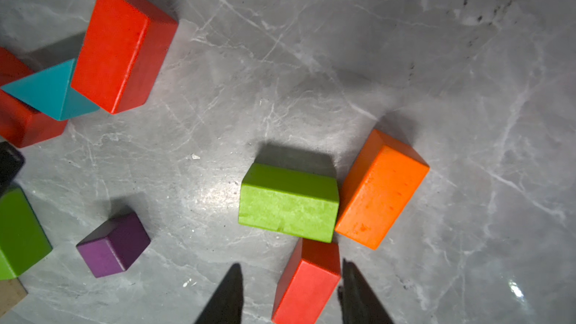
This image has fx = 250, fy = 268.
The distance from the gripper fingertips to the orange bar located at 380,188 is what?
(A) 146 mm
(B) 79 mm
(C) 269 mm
B
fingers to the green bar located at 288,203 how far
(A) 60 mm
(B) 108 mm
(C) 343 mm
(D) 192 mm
A
